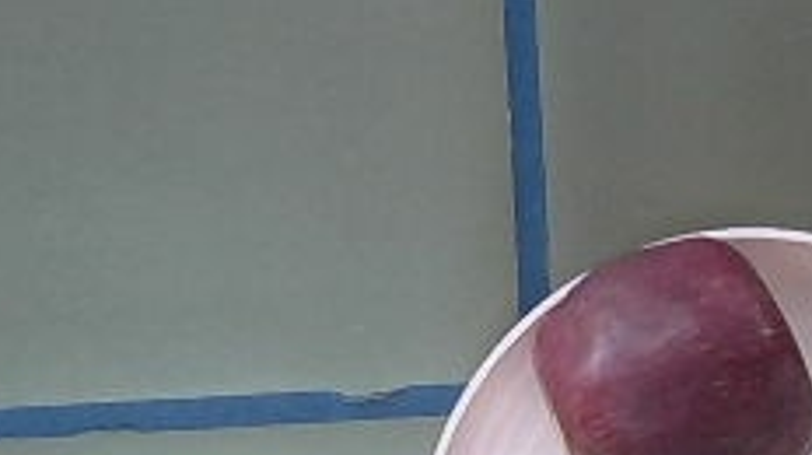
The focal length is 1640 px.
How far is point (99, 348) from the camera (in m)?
0.506
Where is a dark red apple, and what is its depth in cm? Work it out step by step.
Position in the image: (670, 369)
Edge pixels: (560, 430), (792, 332)
Apparent span = sqrt((792 - 560)^2 + (430 - 332)^2) = 252 px
Real span: about 6.6 cm
Depth = focal length * real span / apparent span = 1640 * 6.6 / 252 = 43.0 cm
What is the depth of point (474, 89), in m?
0.498
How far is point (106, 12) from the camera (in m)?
0.494
